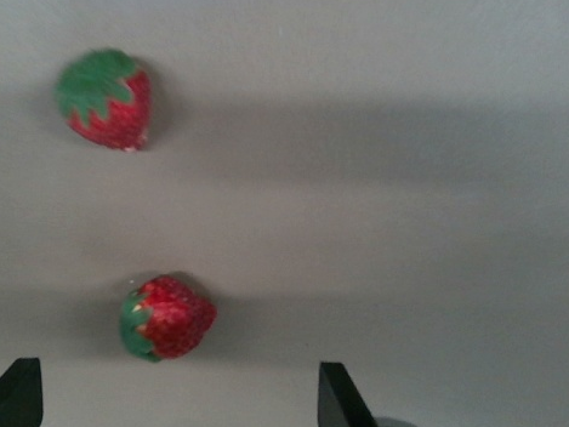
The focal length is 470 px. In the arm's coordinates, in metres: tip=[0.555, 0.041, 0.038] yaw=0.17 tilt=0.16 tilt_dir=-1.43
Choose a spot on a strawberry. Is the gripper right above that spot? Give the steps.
Strawberry: pixel (103, 89)
Where the gripper would land: (187, 341)
Gap right in the image ≈ -0.023 m
Gap up in the image ≈ 0.095 m
Image right, in the arm's axes = (cos(yaw), sin(yaw)) = (cos(0.17), sin(0.17)) = (0.986, 0.169)
Image up, in the arm's axes = (-sin(yaw), cos(yaw)) = (-0.169, 0.986)
Move = gap right × image right + gap up × image up = -0.023 × (0.986, 0.169) + 0.095 × (-0.169, 0.986) = (-0.039, 0.090) m
Target = tip + move = (0.555, 0.041) + (-0.039, 0.090) = (0.516, 0.131) m
Length of the move = √((-0.039)² + 0.090²) = 0.098 m
Lined up (within 0.02 m)? 0.098 ≥ 0.02, so no
